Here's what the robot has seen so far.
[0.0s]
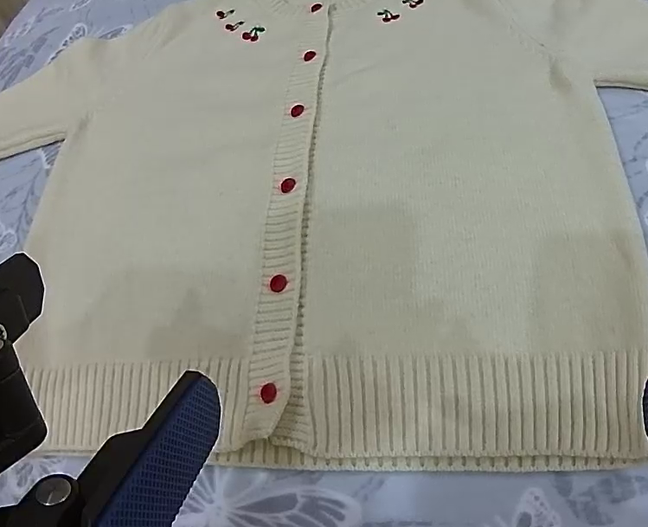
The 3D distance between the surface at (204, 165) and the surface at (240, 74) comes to 0.133 m.
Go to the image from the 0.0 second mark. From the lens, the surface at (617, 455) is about 0.268 m away.
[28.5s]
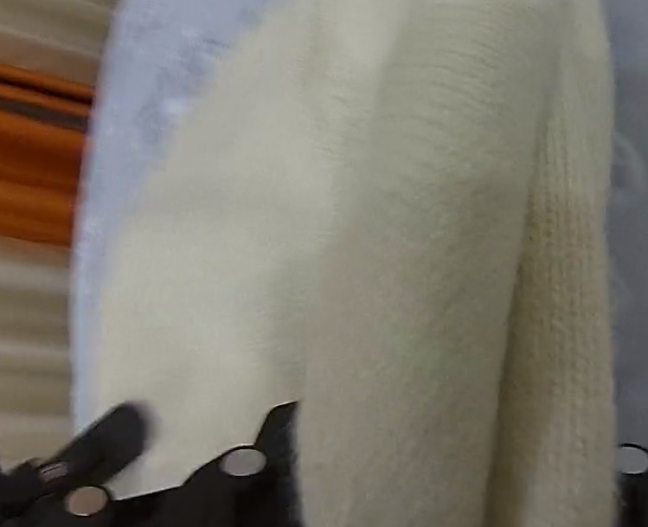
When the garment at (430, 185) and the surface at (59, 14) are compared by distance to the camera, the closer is the garment at (430, 185).
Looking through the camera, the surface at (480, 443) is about 0.068 m away.
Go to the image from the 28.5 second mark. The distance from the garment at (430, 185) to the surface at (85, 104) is 1.463 m.
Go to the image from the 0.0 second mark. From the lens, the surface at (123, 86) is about 0.544 m away.
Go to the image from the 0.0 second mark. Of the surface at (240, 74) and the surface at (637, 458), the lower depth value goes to the surface at (637, 458).
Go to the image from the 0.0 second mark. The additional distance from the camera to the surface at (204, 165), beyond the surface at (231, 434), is 0.128 m.
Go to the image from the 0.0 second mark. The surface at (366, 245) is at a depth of 0.372 m.
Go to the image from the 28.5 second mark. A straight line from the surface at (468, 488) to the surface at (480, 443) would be 0.007 m long.
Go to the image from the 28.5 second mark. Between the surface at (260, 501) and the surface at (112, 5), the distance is 1.727 m.
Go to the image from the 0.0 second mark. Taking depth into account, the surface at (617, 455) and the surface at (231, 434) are 0.234 m apart.
